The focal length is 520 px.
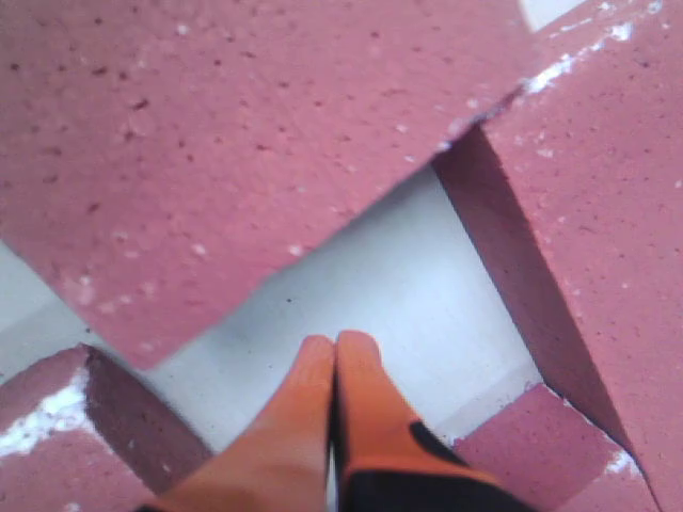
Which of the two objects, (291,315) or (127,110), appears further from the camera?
(291,315)

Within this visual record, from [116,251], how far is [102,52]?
0.042 meters

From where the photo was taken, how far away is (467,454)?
0.692ft

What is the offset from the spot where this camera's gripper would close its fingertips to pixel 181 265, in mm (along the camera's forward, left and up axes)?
(2, 36, 25)

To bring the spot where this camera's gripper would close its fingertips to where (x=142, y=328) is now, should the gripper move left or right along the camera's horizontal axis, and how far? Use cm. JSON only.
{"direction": "left", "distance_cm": 4.6}

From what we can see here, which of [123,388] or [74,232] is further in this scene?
[123,388]

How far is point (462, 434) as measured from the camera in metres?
0.219

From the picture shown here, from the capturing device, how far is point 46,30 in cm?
10.5

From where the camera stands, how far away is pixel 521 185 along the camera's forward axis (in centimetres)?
14.2

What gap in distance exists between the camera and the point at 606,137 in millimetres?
146

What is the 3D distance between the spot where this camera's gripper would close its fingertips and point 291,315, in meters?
0.070

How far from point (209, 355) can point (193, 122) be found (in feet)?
0.317

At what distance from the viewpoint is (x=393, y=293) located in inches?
7.74

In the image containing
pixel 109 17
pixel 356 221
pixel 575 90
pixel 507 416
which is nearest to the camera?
pixel 109 17

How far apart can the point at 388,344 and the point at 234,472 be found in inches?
5.48

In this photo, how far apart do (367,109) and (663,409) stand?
142 mm

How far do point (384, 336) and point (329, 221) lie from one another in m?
0.084

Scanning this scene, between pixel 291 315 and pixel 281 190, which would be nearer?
pixel 281 190

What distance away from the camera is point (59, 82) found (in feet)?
0.352

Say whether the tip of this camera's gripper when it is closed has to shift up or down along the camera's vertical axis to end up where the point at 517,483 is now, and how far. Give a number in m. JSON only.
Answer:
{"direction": "down", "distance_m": 0.057}

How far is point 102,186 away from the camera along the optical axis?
114 millimetres

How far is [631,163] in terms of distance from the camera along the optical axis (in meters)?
0.150

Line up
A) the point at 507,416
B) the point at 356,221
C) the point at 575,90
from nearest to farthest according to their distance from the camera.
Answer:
the point at 575,90
the point at 356,221
the point at 507,416

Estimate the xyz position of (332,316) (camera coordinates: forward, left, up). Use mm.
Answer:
(192, 3, -30)

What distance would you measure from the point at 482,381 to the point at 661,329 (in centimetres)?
7.2

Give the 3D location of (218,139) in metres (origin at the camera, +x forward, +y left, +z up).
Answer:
(0.118, 0.027, 0.021)

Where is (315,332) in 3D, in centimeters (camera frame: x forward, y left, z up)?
(19.2, 0.9, -3.6)
